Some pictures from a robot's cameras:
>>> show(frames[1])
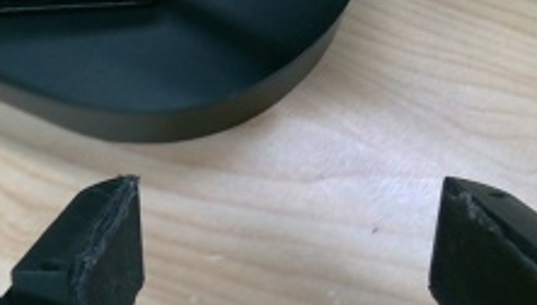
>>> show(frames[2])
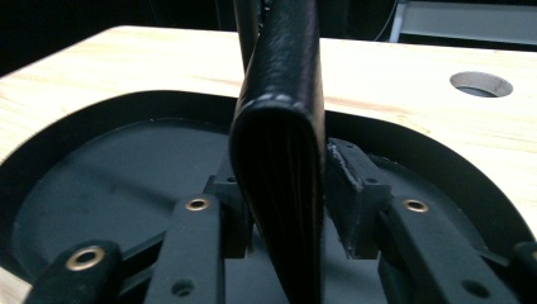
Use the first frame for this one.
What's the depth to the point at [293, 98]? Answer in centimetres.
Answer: About 19.1 centimeters.
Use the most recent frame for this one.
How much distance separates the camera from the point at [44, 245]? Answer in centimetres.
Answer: About 16.3 centimeters.
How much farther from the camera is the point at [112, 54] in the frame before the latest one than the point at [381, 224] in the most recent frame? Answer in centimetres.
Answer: 11.4 centimeters.
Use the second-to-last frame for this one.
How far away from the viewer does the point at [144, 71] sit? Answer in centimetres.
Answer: About 18.6 centimeters.
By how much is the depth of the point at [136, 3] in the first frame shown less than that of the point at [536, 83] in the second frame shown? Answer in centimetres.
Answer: 6.1 centimeters.
